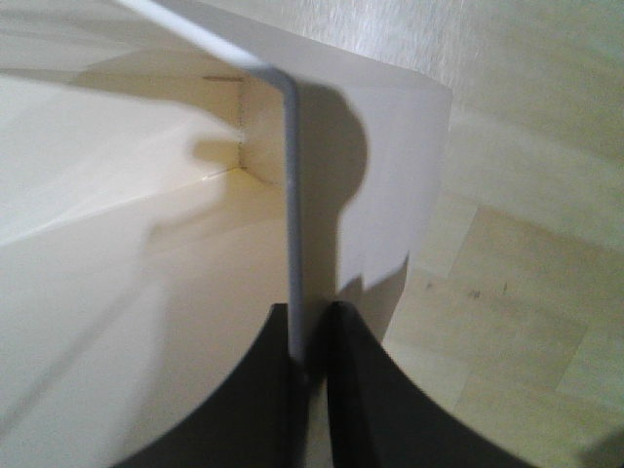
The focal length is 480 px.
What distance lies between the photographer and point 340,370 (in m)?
0.085

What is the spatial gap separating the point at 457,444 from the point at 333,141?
0.195ft

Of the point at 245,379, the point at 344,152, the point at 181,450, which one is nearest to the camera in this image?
the point at 181,450

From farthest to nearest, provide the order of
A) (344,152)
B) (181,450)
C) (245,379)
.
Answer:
(344,152) > (245,379) > (181,450)

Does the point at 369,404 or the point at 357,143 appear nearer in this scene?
the point at 369,404

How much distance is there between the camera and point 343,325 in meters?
0.102

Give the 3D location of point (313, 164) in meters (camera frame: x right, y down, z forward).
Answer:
(0.000, -0.010, 0.092)

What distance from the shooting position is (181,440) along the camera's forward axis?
64mm

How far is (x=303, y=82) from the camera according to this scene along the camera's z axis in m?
0.087

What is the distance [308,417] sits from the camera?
0.108 meters

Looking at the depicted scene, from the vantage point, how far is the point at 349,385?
83 mm

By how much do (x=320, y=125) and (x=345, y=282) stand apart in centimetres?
5.0

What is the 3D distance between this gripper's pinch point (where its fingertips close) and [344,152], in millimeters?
47

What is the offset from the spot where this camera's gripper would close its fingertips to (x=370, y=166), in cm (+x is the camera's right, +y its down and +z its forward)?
(1.5, -4.4, 0.5)

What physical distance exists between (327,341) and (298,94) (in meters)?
0.054

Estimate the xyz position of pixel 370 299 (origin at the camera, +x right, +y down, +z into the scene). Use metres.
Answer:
(0.020, 0.028, 0.169)

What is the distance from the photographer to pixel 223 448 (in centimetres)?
6.2

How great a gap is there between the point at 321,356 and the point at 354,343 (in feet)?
0.065

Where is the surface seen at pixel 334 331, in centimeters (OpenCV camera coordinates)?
(0.5, 2.4, 10.2)

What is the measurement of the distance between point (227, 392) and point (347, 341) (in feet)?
0.089

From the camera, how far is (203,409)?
0.073 meters

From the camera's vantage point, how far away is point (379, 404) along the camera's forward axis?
0.075 metres

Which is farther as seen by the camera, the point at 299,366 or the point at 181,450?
the point at 299,366
